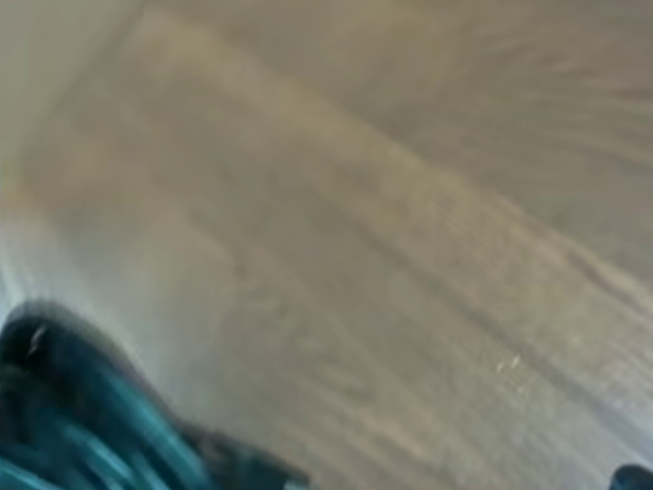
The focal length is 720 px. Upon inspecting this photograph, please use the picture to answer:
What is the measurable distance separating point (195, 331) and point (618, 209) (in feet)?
1.121

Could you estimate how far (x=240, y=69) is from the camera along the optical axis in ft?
2.495

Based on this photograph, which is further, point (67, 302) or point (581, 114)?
point (67, 302)

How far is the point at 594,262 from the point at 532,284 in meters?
0.040

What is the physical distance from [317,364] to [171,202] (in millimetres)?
264

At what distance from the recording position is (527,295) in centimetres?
47.6

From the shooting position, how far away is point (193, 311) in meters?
0.621

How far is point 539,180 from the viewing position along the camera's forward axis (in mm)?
512

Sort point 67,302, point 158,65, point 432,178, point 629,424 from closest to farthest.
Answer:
point 629,424 → point 432,178 → point 67,302 → point 158,65

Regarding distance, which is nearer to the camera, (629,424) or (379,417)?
(629,424)

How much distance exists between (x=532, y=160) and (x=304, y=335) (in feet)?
0.691

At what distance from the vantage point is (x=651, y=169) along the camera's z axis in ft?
1.559

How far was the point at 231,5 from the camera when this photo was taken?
0.831 metres

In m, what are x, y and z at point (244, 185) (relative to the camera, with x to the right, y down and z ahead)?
(-0.077, -0.056, 0.666)

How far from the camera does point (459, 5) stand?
63.7 cm

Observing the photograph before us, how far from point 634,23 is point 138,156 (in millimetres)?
498

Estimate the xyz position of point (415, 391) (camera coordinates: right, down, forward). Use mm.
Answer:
(58, 97, 483)

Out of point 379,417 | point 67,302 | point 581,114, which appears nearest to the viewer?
point 379,417

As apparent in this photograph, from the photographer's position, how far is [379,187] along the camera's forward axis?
1.913ft

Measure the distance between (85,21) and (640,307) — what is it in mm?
764

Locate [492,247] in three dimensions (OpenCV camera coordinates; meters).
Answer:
(0.114, 0.001, 0.506)

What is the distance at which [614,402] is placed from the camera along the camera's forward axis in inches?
16.48

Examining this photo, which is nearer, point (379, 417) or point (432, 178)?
point (379, 417)
